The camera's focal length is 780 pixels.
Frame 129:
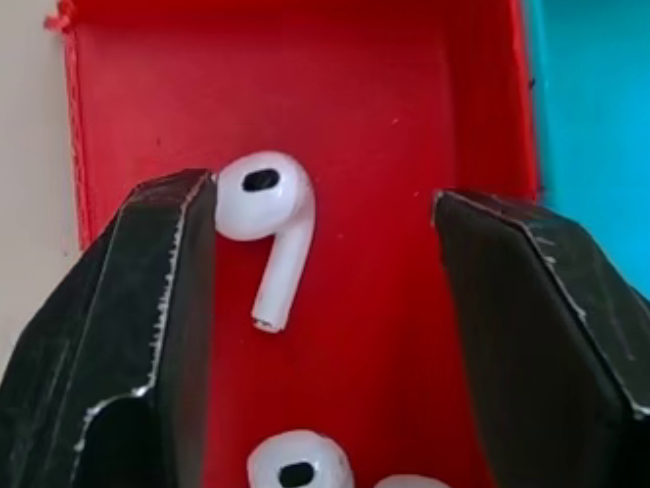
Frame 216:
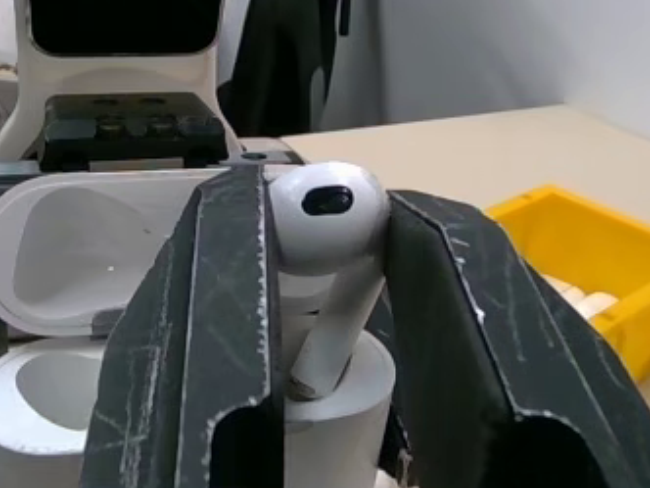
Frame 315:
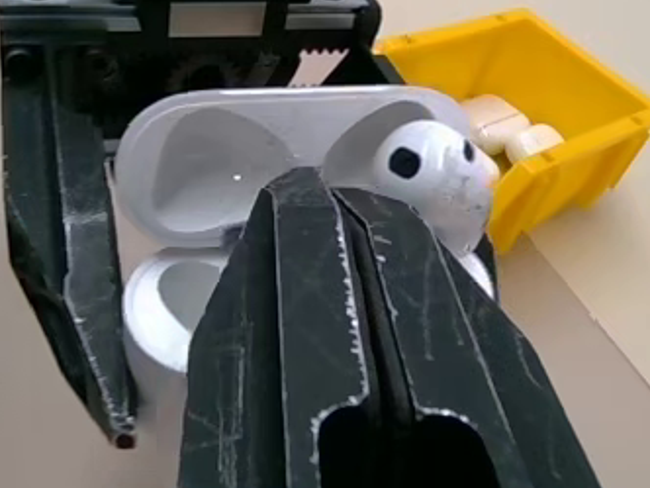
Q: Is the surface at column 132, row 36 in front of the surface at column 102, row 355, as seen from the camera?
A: no
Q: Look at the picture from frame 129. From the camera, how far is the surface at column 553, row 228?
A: around 3.2 inches
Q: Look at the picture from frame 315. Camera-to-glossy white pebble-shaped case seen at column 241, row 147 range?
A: around 4.4 inches
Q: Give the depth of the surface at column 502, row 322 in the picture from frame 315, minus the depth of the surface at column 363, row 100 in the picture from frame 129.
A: -2.9 inches
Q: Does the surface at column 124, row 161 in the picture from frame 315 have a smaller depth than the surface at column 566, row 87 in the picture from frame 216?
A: yes
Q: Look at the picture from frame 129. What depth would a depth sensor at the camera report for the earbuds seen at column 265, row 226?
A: around 5.3 inches
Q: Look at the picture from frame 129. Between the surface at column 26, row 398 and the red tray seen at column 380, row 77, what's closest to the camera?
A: the surface at column 26, row 398
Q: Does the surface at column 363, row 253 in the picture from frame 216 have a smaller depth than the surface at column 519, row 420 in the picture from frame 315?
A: no
